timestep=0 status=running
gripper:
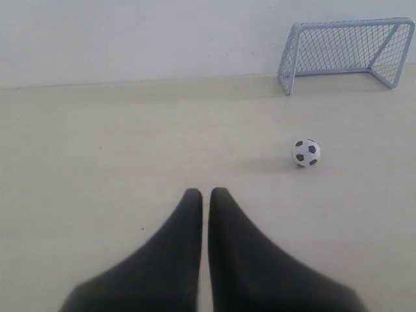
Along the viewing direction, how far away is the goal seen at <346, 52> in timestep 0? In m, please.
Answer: 0.65
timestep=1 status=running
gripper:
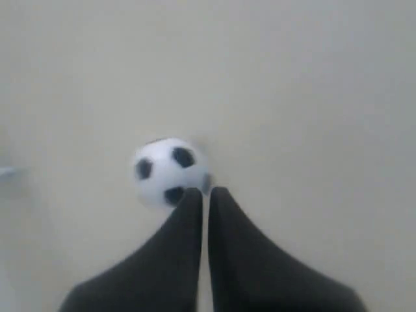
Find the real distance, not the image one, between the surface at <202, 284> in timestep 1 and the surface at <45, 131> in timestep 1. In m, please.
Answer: 0.16
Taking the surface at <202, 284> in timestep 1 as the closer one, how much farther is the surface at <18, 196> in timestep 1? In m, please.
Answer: 0.10
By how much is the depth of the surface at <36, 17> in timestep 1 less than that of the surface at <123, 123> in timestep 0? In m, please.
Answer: 0.33
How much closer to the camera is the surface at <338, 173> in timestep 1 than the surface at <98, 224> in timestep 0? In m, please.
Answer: 0.21
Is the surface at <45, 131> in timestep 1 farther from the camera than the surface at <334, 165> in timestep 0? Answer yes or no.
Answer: no
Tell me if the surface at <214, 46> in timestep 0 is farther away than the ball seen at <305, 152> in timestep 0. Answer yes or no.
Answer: yes
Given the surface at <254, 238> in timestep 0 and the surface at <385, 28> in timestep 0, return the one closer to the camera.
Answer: surface at <254, 238> in timestep 0
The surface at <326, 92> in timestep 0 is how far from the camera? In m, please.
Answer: 0.60
